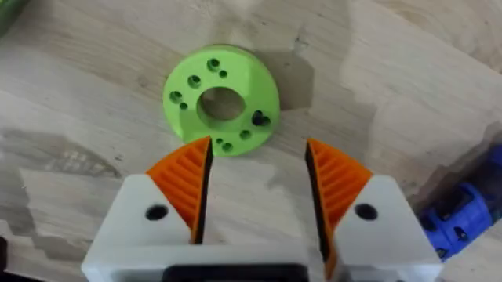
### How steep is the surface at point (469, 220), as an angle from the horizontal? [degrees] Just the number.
19

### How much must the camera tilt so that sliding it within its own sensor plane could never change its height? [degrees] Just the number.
32

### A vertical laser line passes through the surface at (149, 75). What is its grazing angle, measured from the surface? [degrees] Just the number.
90

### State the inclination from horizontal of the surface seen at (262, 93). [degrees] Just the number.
4

